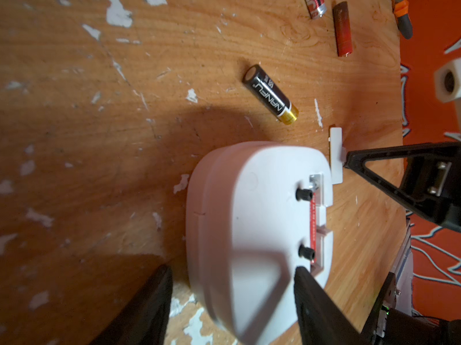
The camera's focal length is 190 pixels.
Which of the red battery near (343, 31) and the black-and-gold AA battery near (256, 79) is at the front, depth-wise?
the black-and-gold AA battery
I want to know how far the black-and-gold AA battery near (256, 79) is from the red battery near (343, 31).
about 16.0 centimetres
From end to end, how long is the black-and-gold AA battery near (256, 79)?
about 5.0 centimetres
